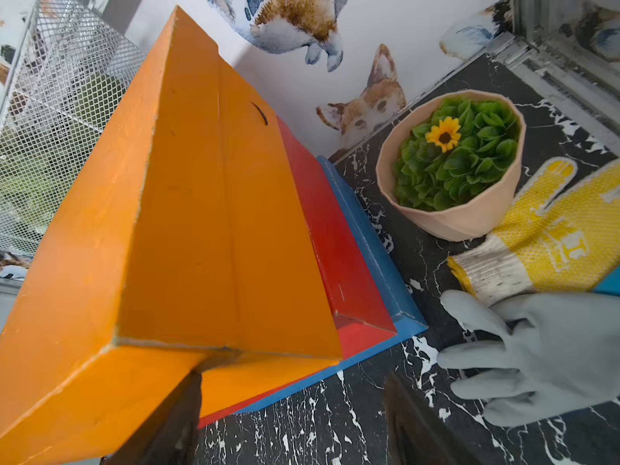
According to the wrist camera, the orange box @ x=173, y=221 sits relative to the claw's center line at 2.0 inches up.
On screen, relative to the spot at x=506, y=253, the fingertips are lower.
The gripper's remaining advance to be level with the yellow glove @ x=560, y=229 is 7.1 inches.
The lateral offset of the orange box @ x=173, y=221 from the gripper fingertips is 1.7 inches left.
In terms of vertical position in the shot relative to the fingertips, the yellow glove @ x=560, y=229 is further up.
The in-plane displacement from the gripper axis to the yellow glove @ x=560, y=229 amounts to 10.8 inches right and 1.0 inches down.
